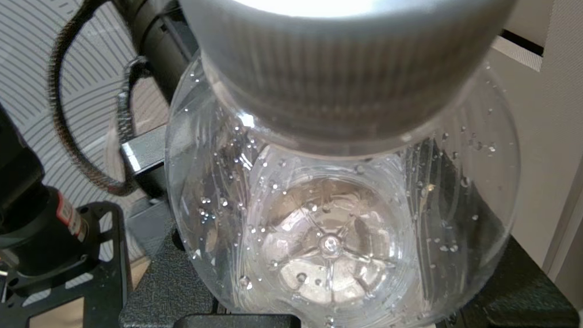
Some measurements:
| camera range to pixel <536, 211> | 0.364 m |
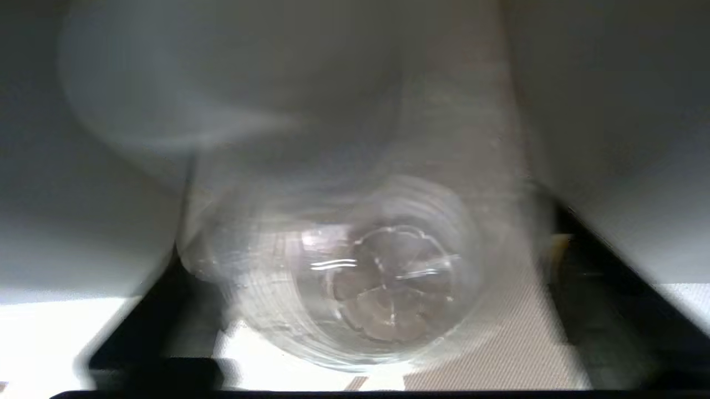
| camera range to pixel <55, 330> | 0.214 m |
